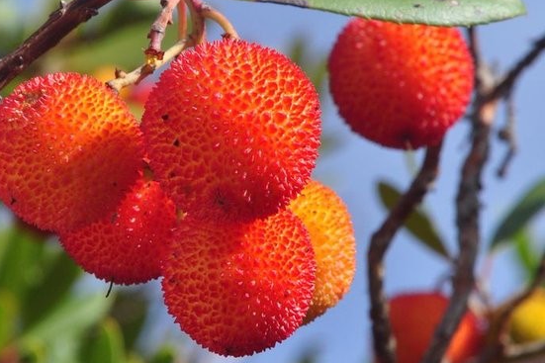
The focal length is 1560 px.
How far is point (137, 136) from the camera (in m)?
0.198
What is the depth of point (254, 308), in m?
0.191
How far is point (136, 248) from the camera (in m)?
0.200
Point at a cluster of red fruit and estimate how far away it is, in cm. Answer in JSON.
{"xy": [185, 188], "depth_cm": 19.1}
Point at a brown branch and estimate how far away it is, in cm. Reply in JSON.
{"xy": [377, 271], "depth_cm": 24.7}
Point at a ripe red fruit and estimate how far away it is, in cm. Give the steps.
Position in the image: (232, 131)
Opposite edges: (223, 218), (242, 42)
Apparent span = √((242 - 223)² + (218 - 42)²) = 177 px
Physical span ≈ 2.2 cm
Depth = focal length · physical span / apparent span = 1560 · 2.2 / 177 = 19.4 cm
